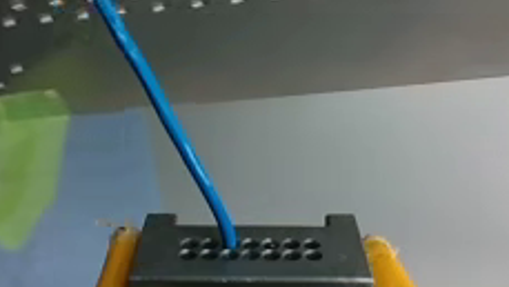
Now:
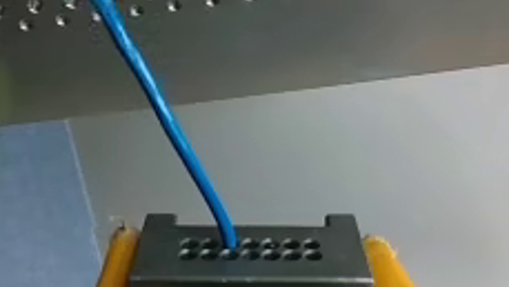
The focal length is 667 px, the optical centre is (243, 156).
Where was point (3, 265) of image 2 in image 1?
[60, 255]
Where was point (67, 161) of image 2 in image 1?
[129, 152]
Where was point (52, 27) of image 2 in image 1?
[145, 14]
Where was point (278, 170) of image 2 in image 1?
[336, 169]
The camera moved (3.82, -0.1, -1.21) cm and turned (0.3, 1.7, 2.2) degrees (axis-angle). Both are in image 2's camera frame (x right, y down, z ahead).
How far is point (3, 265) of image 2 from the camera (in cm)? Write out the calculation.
Match in image 1: (60, 255)
Lens distortion: small
With the camera's turn undone = (60, 255) rotated by (-0.3, -1.7, -2.2) degrees = (42, 267)
Parallax in x = 42 - 3 = 39 px
Pixels from centre = 42 - 243 = -201 px
Depth = (focal length * move right - pixels from centre * move ahead) / parallax = (667 * 3.82 - (-201) * (-1.21)) / 39 = (2547.94 - 243.21) / 39 = 2304.73 / 39 = 59.1 cm
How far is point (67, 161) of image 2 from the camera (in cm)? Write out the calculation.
Match in image 1: (129, 152)
Lens distortion: small
With the camera's turn undone = (129, 152) rotated by (-0.3, -1.7, -2.2) degrees = (109, 160)
Parallax in x = 109 - 67 = 42 px
Pixels from centre = 109 - 243 = -134 px
Depth = (focal length * move right - pixels from centre * move ahead) / parallax = (667 * 3.82 - (-134) * (-1.21)) / 42 = (2547.94 - 162.14) / 42 = 2385.8 / 42 = 56.8 cm
